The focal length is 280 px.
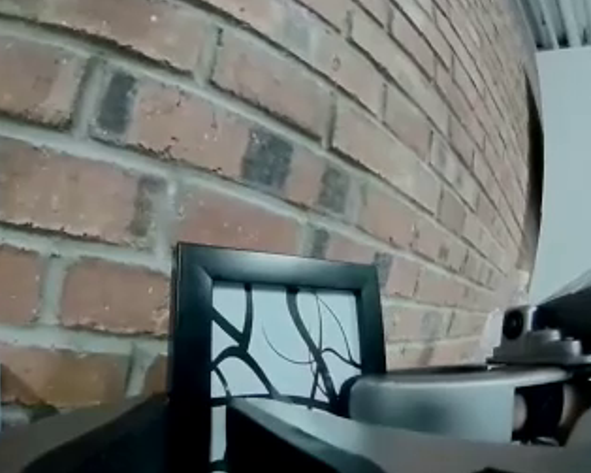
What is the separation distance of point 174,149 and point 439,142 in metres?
0.381

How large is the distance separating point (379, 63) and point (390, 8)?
0.100 meters

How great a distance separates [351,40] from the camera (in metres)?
0.265

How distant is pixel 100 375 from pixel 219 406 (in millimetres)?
104

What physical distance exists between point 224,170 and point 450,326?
0.540m

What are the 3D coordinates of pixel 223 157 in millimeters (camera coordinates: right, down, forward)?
(-48, -55, 187)

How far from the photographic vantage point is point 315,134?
0.792 ft

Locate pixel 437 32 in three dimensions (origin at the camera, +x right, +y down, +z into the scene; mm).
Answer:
(242, -314, 403)

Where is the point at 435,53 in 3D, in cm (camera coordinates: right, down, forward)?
(22.5, -26.9, 39.5)

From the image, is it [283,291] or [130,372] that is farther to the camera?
[130,372]

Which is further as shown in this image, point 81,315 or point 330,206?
point 330,206

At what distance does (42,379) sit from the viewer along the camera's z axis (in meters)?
0.116

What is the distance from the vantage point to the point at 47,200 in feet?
0.378

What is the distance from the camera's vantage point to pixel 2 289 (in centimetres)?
10.0

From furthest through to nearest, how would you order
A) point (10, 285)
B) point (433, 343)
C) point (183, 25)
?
1. point (433, 343)
2. point (183, 25)
3. point (10, 285)

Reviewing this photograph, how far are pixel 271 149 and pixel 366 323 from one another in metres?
0.139

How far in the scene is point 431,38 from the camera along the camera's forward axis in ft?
1.273

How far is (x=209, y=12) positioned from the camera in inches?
6.57

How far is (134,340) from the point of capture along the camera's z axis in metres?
0.156

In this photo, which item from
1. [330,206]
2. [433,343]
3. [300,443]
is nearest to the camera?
[300,443]

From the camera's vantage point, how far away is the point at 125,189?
145 millimetres

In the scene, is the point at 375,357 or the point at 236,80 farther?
the point at 236,80

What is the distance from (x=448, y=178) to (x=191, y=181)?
0.405m
